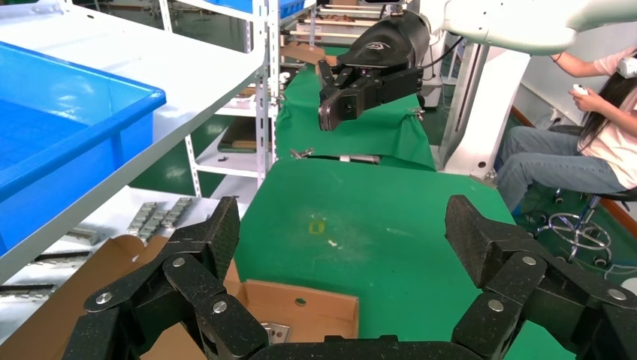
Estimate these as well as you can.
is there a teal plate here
no
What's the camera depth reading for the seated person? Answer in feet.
4.9 feet
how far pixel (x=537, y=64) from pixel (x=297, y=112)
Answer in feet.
9.6 feet
